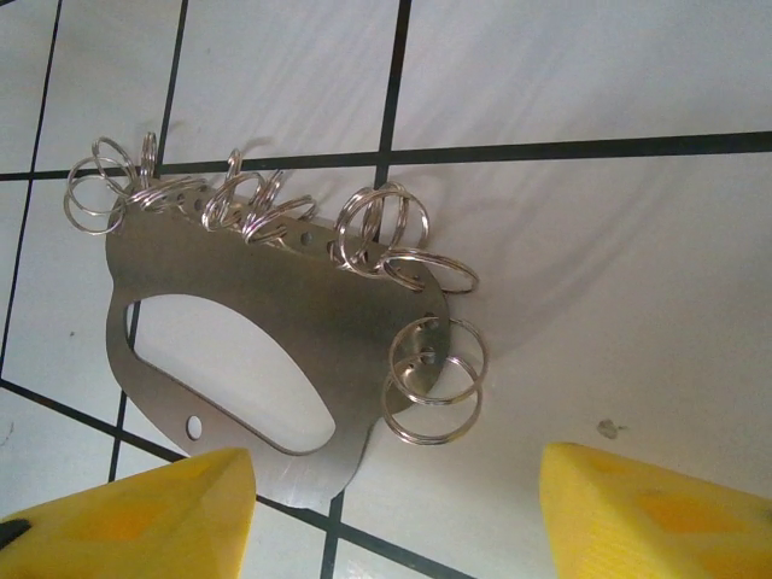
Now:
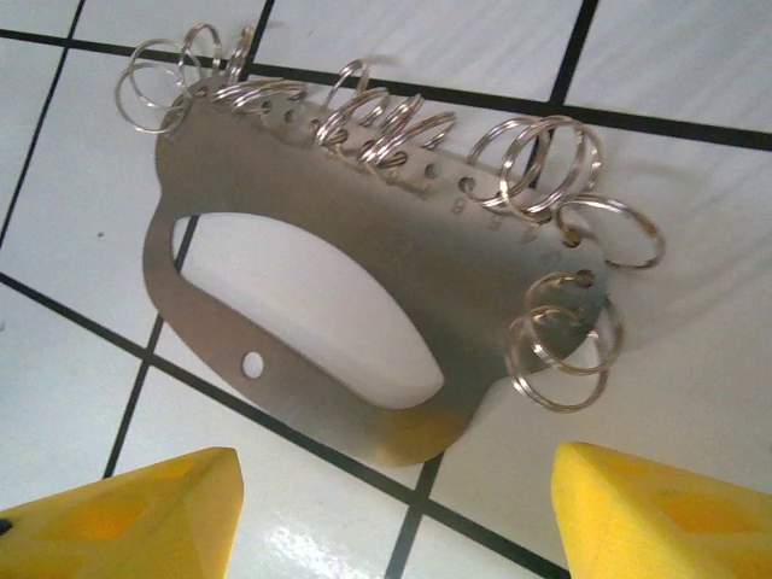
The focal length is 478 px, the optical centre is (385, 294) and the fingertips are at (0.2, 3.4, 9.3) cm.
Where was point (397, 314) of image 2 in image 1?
[294, 369]
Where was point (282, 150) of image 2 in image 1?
[196, 234]
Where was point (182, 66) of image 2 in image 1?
[107, 177]
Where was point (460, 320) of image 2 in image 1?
[341, 370]
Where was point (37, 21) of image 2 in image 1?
[8, 162]
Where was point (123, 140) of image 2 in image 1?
[80, 246]
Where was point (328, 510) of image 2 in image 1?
[265, 545]
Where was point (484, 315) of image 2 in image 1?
[359, 363]
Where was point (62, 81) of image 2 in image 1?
[31, 207]
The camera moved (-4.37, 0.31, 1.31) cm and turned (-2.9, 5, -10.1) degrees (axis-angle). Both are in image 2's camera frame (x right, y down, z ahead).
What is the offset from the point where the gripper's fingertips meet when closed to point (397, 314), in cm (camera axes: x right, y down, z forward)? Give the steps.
In image 1: (294, 369)
Lens distortion: small
Without the rotation = (294, 369) rotated by (2.9, -5, 10.1) degrees = (241, 325)
Disparity in x = 241 − 397 = -156 px
Pixels from centre = 241 − 385 = -144 px
Depth = (focal length × move right − pixels from centre × move ahead) / disparity = (478 × (-4.37) − (-144) × 1.31) / (-156) = (-2088.86 − (-188.64)) / (-156) = -1900.22 / (-156) = 12.2 cm
Right of the camera = (x − centre x) × depth / focal length = (397 − 385) × 12.2 / 478 = 0.3 cm
Down from the camera = (y − centre y) × depth / focal length = (314 − 294) × 12.2 / 478 = 0.5 cm
From the fingertips = (right, down, depth) − fingertips = (0.3, 0.5, 12.2) − (0.2, 3.4, 9.3) = (0.1, -2.9, 2.9) cm
If I closed now, would that point be between the fingertips? no
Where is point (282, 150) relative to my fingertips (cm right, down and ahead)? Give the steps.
In image 1: (196, 234)
Lens distortion: small
Without the rotation = (196, 234) rotated by (2.9, -5, 10.1) degrees = (161, 169)
Disparity in x = 161 − 282 = -121 px
Pixels from centre = 161 − 385 = -224 px
Depth = (focal length × move right − pixels from centre × move ahead) / disparity = (478 × (-4.37) − (-224) × 1.31) / (-121) = (-2088.86 − (-293.44)) / (-121) = -1795.42 / (-121) = 14.8 cm
Right of the camera = (x − centre x) × depth / focal length = (282 − 385) × 14.8 / 478 = -3.2 cm
Down from the camera = (y − centre y) × depth / focal length = (150 − 294) × 14.8 / 478 = -4.5 cm
From the fingertips = (right, down, depth) − fingertips = (-3.2, -4.5, 14.8) − (0.2, 3.4, 9.3) = (-3.4, -7.9, 5.5) cm
If I closed now, would that point be between the fingertips? no
